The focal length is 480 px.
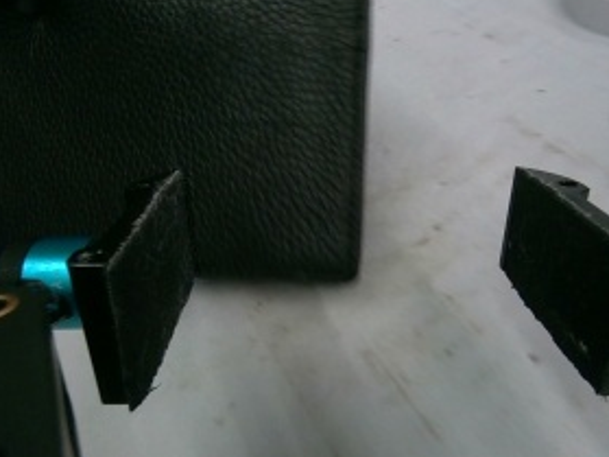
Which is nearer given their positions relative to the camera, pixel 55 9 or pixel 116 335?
pixel 116 335

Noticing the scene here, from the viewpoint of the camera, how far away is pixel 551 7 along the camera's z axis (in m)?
0.219

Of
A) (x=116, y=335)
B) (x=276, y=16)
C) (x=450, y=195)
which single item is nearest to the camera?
(x=116, y=335)

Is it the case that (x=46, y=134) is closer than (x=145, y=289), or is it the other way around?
(x=145, y=289)

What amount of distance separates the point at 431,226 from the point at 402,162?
0.099 ft

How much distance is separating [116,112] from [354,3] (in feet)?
0.254

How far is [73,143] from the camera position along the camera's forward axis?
14.7 cm

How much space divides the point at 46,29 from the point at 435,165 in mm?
133

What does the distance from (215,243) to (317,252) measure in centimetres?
3.1

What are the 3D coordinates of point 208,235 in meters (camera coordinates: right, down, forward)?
(-0.028, 0.002, 0.140)

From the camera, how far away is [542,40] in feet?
0.671

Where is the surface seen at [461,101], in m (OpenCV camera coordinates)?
(0.063, -0.050, 0.187)

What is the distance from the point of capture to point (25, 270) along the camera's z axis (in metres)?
0.080

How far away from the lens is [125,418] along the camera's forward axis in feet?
0.421

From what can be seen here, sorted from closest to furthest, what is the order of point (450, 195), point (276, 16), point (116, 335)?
point (116, 335), point (276, 16), point (450, 195)

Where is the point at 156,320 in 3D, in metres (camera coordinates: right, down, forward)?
(-0.026, 0.016, 0.084)

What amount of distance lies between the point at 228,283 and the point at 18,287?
3.15 inches

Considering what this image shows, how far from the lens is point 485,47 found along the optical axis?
0.207 m

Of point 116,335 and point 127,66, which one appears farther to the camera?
point 127,66

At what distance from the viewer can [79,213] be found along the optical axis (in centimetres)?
14.6

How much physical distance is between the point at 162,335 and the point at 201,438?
0.050 metres

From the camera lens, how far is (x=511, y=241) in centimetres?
10.2

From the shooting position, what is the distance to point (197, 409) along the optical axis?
127 millimetres
